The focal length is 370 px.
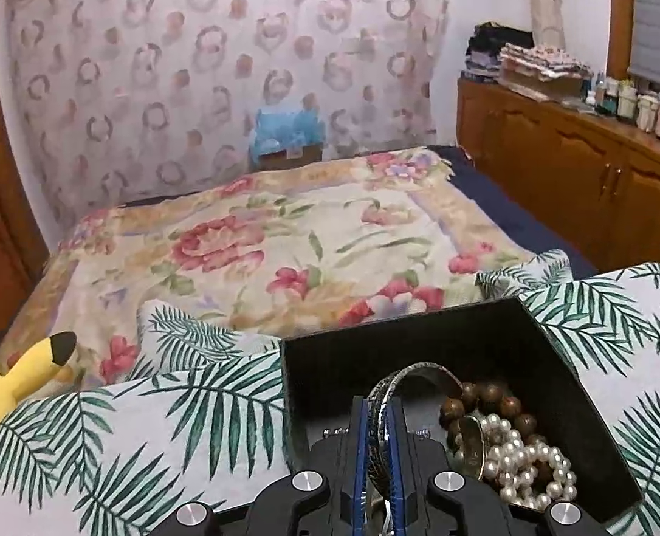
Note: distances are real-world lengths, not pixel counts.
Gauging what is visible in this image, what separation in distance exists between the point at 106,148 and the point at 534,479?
210.8 cm

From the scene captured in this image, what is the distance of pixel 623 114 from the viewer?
1155 mm

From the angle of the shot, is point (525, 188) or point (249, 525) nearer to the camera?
point (249, 525)

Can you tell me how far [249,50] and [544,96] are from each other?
1380 mm

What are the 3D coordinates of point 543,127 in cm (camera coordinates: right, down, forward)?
(88.4, -63.7, 134.5)

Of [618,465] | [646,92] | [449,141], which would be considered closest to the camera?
[618,465]

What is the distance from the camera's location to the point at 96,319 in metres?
0.734

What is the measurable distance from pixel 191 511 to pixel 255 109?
195.6 centimetres

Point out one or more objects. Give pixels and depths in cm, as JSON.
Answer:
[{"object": "bed", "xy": [269, 242], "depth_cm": 93.6}, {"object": "black open box", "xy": [555, 398], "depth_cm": 14.8}, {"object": "wooden cabinet", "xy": [591, 175], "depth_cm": 113.8}]

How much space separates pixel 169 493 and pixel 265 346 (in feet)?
1.423

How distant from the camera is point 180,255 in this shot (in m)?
0.948

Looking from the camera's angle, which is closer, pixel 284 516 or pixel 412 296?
pixel 284 516

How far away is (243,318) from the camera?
67.9 cm

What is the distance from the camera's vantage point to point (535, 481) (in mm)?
131

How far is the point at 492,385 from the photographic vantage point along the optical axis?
0.188 m

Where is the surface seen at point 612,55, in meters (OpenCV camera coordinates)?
(1.255, -1.073, 1.171)

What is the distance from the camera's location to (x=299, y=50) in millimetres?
1662

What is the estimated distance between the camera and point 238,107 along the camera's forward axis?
1.749 meters
